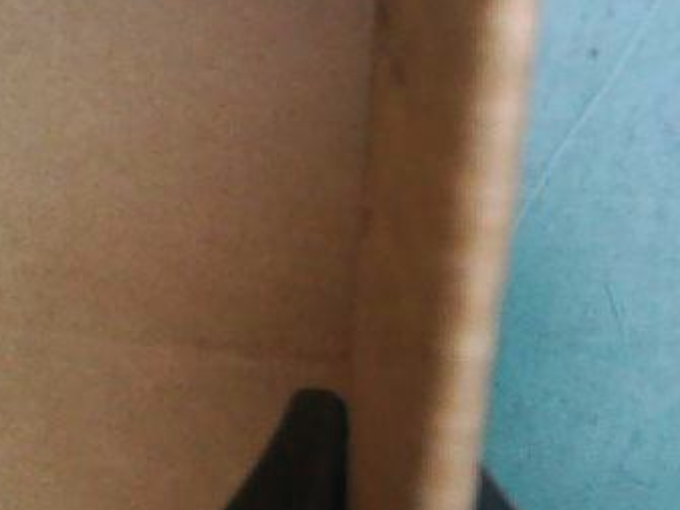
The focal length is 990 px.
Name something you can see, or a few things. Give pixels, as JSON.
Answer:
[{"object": "wall", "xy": [448, 230]}]

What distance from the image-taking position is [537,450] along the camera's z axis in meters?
0.22

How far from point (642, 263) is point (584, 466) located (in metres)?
0.05

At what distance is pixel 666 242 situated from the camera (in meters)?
0.22

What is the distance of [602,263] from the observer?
8.56 inches

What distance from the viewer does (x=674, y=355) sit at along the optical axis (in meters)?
0.22

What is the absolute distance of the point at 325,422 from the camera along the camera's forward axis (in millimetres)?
110

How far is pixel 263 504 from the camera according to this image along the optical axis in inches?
3.66

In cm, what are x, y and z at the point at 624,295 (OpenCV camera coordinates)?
(6.2, 0.9, 21.8)

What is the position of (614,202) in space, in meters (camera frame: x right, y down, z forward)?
(0.060, -0.011, 0.216)

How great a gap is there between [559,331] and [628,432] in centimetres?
2.7

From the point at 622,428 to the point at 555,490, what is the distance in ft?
0.07

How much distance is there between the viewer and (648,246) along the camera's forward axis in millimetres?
217

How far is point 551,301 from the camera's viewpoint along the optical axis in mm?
219

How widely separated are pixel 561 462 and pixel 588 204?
2.26 inches
